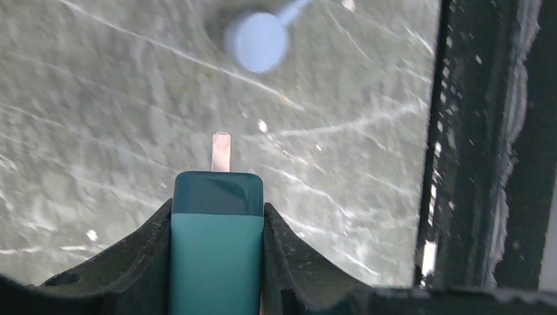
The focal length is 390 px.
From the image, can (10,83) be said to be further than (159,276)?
Yes

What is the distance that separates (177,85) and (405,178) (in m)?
0.192

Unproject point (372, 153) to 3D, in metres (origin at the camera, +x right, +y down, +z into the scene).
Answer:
(0.072, -0.003, 0.312)

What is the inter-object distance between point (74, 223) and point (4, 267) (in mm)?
56

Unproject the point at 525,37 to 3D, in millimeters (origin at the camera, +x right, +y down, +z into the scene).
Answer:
(193, -94, 327)

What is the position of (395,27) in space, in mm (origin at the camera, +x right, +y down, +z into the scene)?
(86, -96, 300)

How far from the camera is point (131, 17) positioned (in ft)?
0.808

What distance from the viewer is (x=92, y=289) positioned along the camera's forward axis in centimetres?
6.6

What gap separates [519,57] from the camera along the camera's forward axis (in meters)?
0.329

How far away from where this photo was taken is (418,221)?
334 mm

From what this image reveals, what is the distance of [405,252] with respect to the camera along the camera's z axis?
336mm

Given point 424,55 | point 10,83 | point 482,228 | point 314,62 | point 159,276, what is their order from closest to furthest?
point 159,276 → point 10,83 → point 314,62 → point 424,55 → point 482,228

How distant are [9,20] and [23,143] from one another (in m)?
0.077

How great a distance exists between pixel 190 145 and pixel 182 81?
0.044m

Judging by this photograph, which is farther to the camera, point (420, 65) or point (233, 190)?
point (420, 65)

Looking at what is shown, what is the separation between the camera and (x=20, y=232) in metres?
0.247

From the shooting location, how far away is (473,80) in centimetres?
32.5

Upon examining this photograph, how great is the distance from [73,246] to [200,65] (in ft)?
0.506

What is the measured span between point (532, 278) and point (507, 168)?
4.34 inches

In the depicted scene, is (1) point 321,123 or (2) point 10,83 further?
(1) point 321,123

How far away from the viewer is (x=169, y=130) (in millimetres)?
265

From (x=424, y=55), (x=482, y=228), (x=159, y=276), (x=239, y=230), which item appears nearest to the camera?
(x=159, y=276)

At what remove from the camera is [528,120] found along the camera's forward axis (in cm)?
34.1
